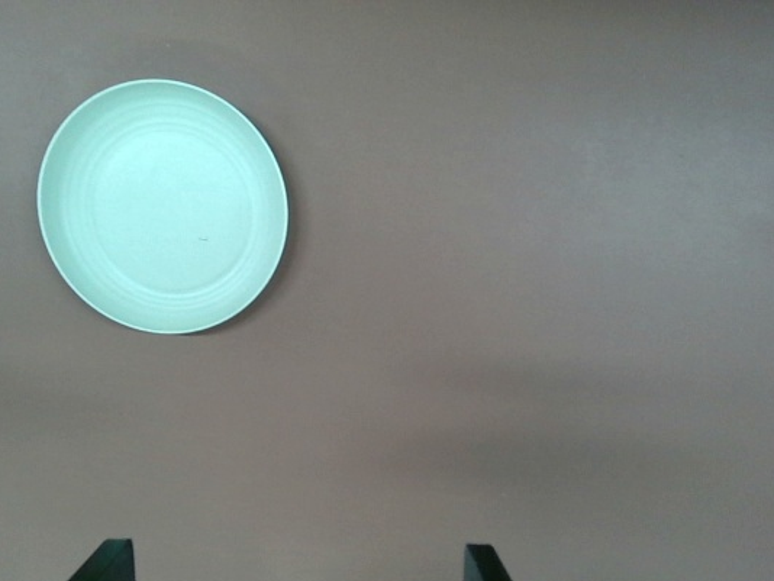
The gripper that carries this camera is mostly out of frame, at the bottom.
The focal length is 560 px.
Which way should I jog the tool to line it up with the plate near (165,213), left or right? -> Left.
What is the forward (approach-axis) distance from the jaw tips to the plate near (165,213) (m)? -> Approx. 0.388 meters.
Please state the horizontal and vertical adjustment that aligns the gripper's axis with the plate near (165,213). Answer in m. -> Left by 0.152 meters, then up by 0.146 meters.
